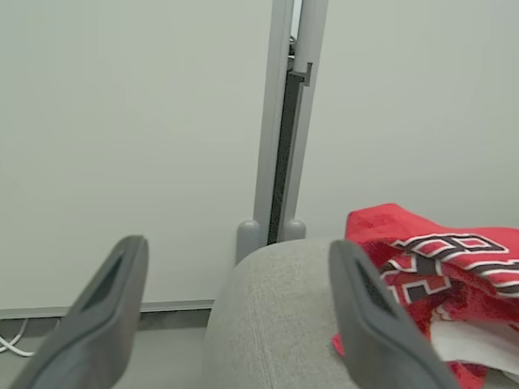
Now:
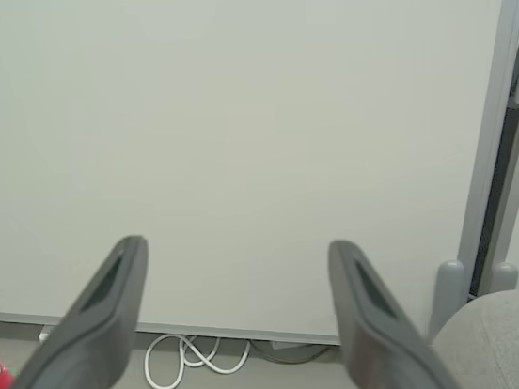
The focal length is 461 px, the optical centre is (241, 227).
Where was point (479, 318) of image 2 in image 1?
[248, 270]
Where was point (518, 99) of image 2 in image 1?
[296, 66]
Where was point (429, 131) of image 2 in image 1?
[217, 94]
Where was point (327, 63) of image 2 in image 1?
[108, 19]
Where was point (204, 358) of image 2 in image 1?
[7, 343]
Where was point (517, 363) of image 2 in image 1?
[270, 307]
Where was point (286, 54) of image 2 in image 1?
[62, 7]
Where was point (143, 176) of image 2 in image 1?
out of view
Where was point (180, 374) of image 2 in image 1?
out of view
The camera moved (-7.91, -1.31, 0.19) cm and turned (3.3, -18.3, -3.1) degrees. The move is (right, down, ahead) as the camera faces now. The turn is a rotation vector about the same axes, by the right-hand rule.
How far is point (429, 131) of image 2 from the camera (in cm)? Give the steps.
In image 1: (217, 94)
Lens distortion: small
Corrected for the turn = (217, 94) rotated by (-3.3, 18.3, 3.1) degrees = (373, 121)
Disparity in x = 373 - 429 = -56 px
Pixels from centre = 373 - 241 = 132 px
Depth = (focal length × move right - pixels from centre × move ahead) / disparity = (461 × (-7.91) - 132 × 0.19) / (-56) = (-3646.51 - 25.08) / (-56) = -3671.59 / (-56) = 65.6 cm
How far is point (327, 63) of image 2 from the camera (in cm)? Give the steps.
In image 1: (108, 19)
Lens distortion: small
Corrected for the turn = (108, 19) rotated by (-3.3, 18.3, 3.1) degrees = (270, 54)
Disparity in x = 270 - 327 = -57 px
Pixels from centre = 270 - 241 = 29 px
Depth = (focal length × move right - pixels from centre × move ahead) / disparity = (461 × (-7.91) - 29 × 0.19) / (-57) = (-3646.51 - 5.51) / (-57) = -3652.02 / (-57) = 64.1 cm
